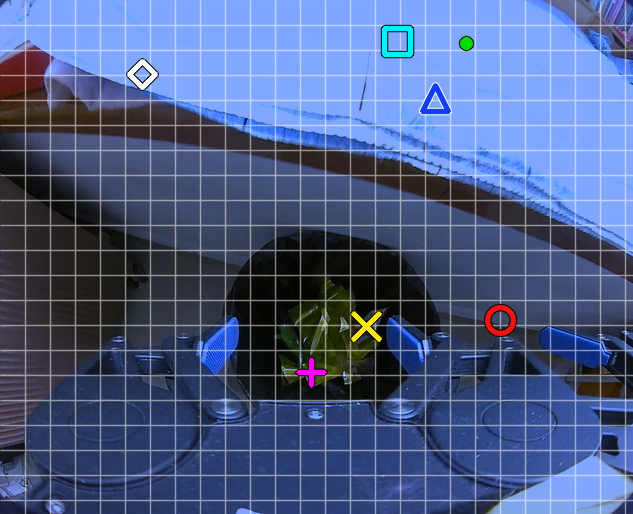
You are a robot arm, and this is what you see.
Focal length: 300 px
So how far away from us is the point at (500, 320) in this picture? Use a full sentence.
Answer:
Measured from the camera, the point at (500, 320) is 734 millimetres away.
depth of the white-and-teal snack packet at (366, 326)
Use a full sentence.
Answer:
Relative to the camera, the white-and-teal snack packet at (366, 326) sits at a depth of 472 millimetres.
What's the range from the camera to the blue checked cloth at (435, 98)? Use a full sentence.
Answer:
The camera's distance to the blue checked cloth at (435, 98) comes out to 139 millimetres.
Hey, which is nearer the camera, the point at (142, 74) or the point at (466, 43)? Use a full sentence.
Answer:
The point at (142, 74) and the point at (466, 43) differ in depth, and the closer of them is the point at (142, 74).
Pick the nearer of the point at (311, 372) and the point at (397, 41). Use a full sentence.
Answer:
Depth-wise, of the point at (311, 372) and the point at (397, 41), the nearer is the point at (397, 41).
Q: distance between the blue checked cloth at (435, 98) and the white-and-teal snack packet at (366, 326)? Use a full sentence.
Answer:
Between the blue checked cloth at (435, 98) and the white-and-teal snack packet at (366, 326), the distance is 394 millimetres.
